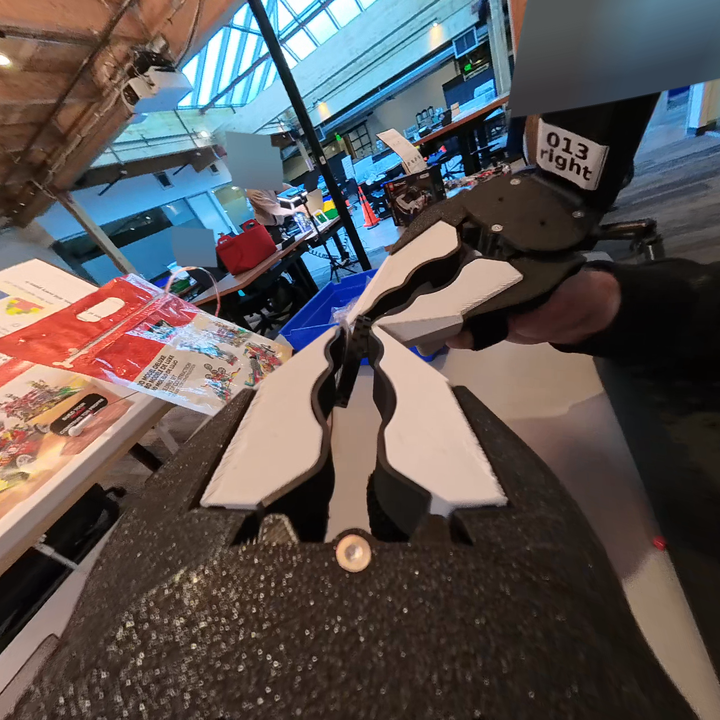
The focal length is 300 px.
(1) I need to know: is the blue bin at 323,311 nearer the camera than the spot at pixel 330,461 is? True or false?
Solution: false
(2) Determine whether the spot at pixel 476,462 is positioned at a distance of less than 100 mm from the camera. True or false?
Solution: true
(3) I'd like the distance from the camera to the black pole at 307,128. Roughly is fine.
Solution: 1306 mm
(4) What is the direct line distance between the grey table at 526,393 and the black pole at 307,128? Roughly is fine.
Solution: 1471 mm
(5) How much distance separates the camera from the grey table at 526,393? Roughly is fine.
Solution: 356 mm
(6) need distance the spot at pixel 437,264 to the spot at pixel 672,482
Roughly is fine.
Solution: 236 mm
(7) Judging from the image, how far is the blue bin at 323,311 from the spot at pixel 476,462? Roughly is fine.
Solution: 630 mm
